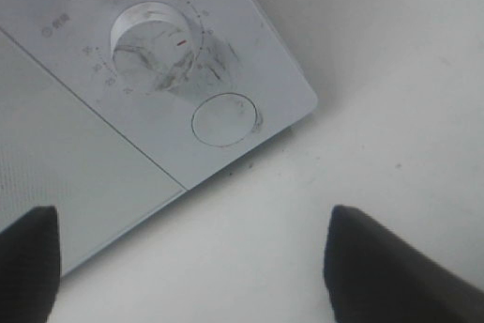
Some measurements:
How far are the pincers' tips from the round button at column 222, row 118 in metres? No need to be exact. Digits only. 0.13
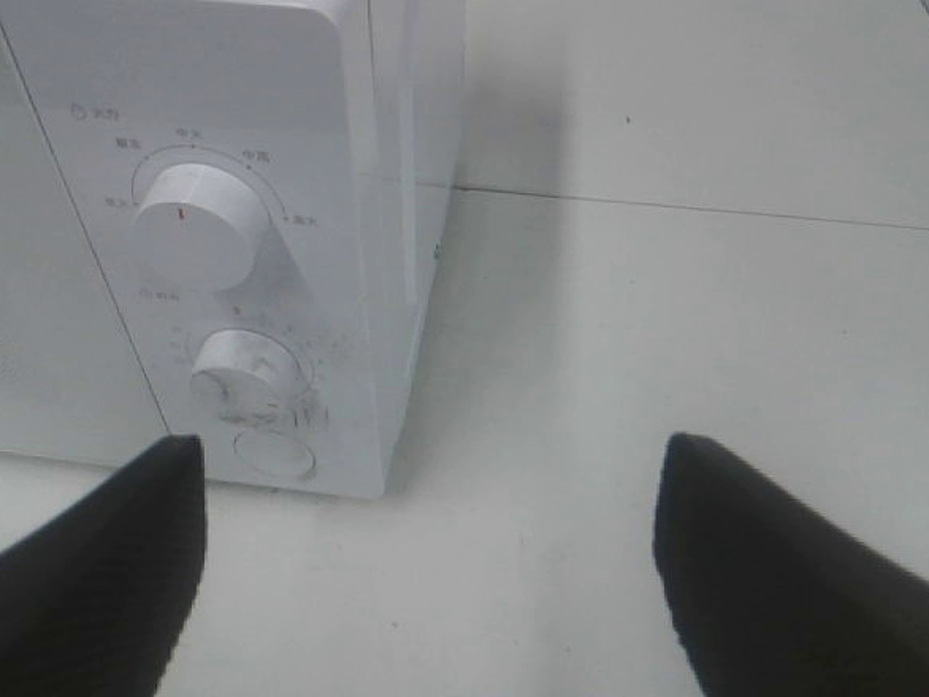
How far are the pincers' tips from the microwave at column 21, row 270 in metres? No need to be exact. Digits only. 0.22
